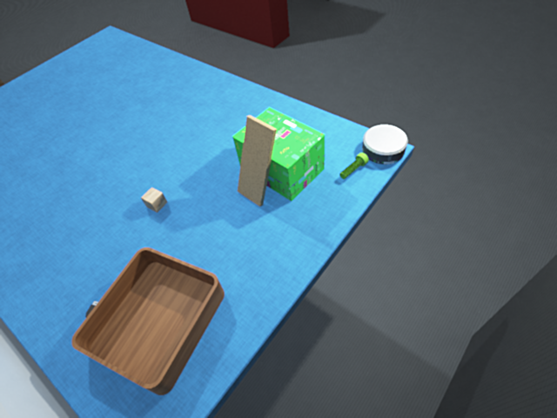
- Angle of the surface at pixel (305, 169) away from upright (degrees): 0 deg
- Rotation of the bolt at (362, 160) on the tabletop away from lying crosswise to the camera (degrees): 43 deg
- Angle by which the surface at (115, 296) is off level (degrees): 90 deg
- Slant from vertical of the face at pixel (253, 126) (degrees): 24 deg
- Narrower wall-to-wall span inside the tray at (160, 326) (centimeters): 14.5 cm
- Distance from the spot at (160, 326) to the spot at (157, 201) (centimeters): 23.8 cm
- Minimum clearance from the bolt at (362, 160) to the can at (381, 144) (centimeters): 0.8 cm
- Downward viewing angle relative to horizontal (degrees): 53 deg
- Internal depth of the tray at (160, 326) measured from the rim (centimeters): 4.2 cm
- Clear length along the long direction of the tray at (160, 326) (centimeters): 16.5 cm
